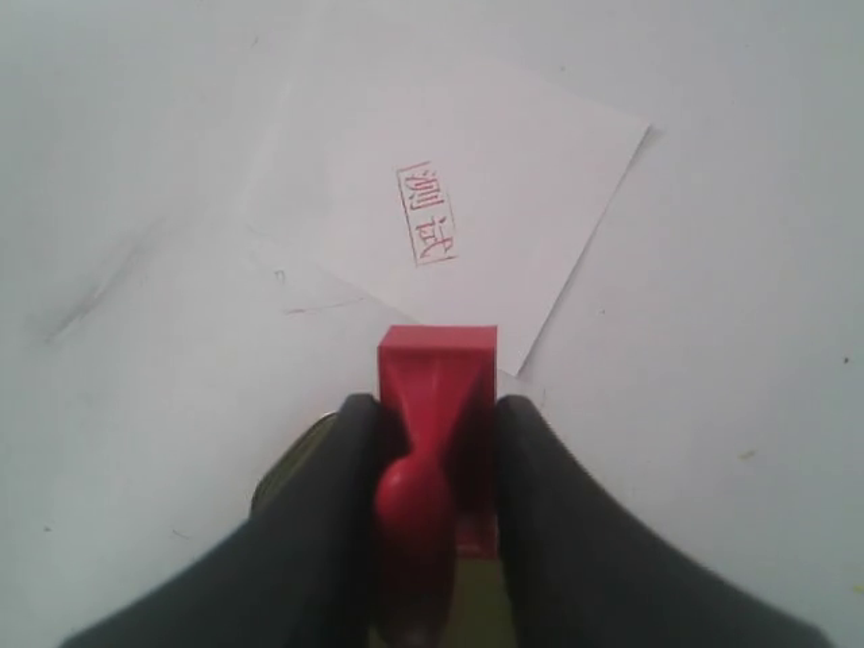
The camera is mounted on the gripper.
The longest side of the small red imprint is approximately 0.041 m.
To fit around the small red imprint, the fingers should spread 0.020 m.
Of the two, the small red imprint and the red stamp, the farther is the small red imprint.
